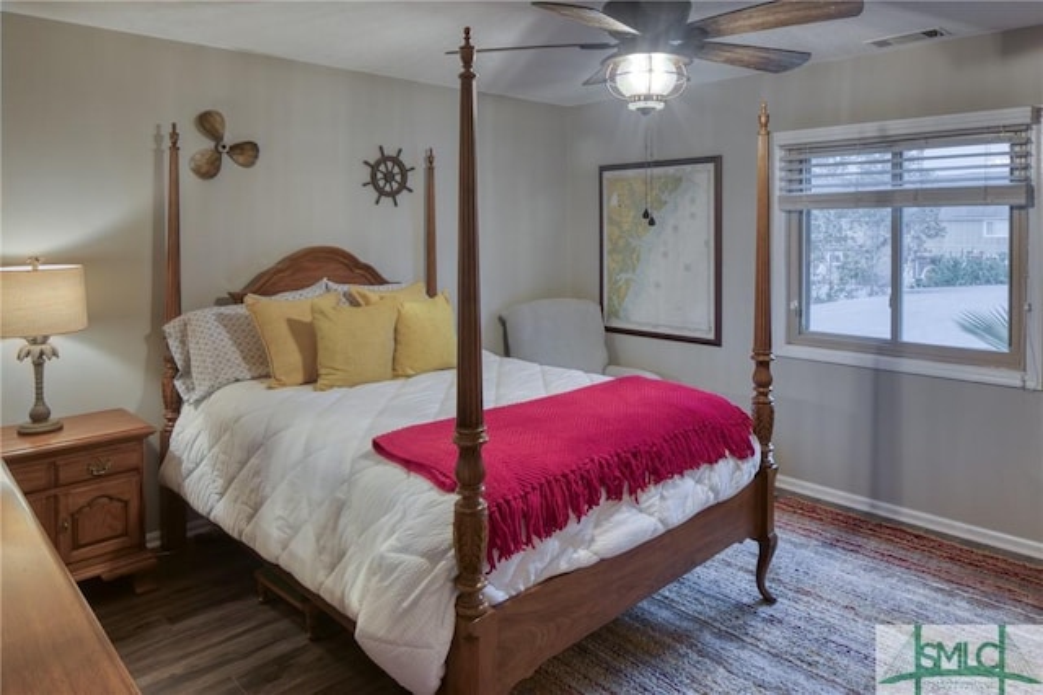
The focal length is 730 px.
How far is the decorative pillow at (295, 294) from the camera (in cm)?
369.1
